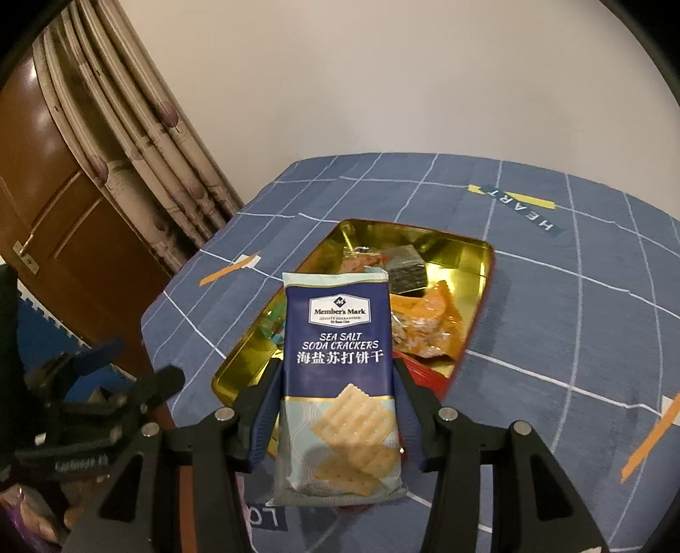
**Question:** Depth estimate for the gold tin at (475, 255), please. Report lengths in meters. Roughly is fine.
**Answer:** 0.22 meters

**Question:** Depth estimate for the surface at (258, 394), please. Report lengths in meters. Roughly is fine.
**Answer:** 0.09 meters

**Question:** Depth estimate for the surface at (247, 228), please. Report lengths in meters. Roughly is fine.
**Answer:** 0.50 meters

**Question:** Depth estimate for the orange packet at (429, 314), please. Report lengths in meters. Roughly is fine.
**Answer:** 0.20 meters

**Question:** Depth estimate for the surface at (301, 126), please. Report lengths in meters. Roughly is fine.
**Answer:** 0.56 meters

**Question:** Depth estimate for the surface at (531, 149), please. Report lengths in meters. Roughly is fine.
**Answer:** 0.29 meters

